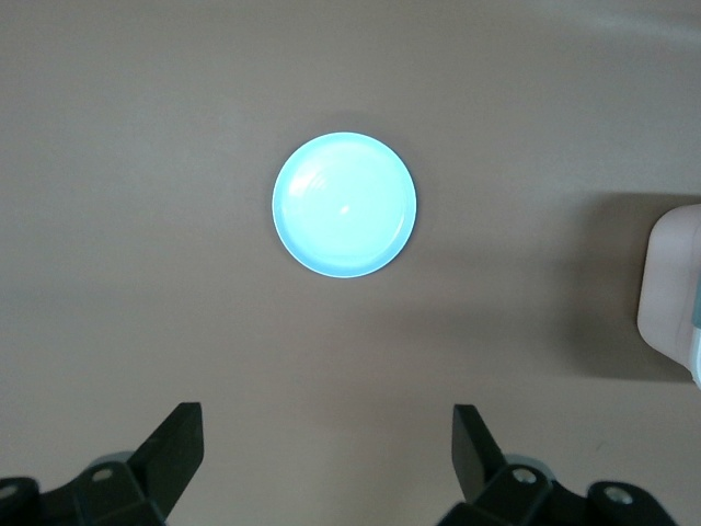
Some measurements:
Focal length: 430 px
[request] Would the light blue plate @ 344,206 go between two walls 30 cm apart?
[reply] yep
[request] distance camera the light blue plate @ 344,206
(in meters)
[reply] Roughly 0.558 m from the viewpoint.
